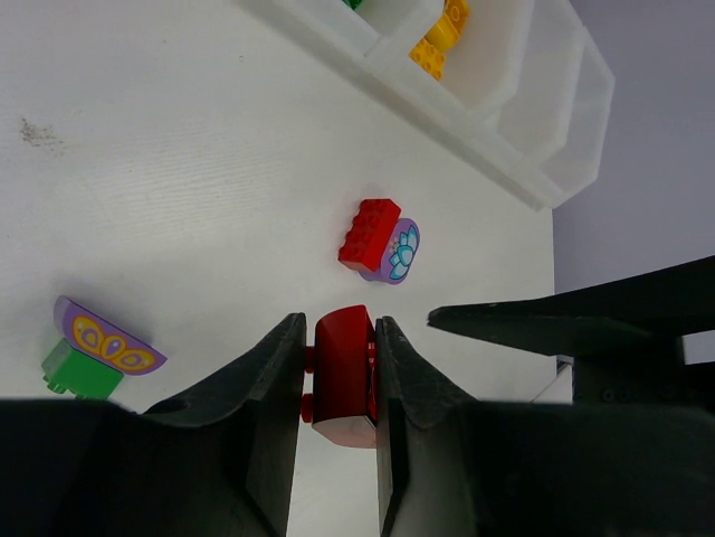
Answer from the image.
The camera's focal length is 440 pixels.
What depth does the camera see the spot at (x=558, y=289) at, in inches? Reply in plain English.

Roughly 29.0in.

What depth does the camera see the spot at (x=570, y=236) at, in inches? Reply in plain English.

Roughly 27.5in.

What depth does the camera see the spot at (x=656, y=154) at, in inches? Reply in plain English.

Roughly 23.0in.

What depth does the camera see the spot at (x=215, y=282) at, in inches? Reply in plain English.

Roughly 12.2in.

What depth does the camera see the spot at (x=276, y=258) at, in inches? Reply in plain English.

Roughly 13.5in.

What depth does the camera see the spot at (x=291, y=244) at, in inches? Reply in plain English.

Roughly 13.8in.

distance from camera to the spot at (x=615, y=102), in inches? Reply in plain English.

Around 23.6in.

